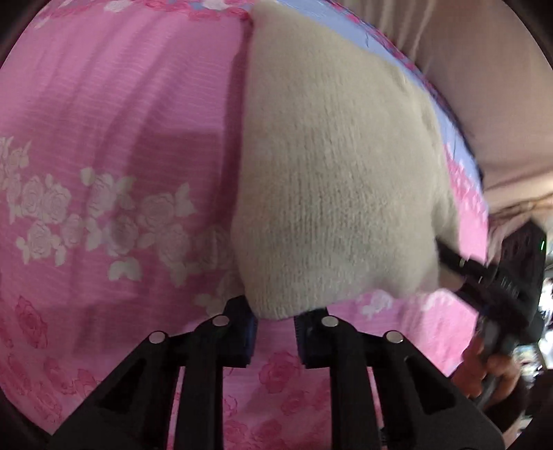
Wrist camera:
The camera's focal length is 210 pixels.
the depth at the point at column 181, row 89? 113 mm
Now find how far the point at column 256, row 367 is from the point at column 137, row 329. 83 mm
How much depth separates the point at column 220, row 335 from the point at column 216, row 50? 57 mm
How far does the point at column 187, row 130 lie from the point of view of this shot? 109 mm
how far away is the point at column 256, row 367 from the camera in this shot 123 mm
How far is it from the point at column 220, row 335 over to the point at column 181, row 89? 147 mm
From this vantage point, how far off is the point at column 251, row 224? 88 mm
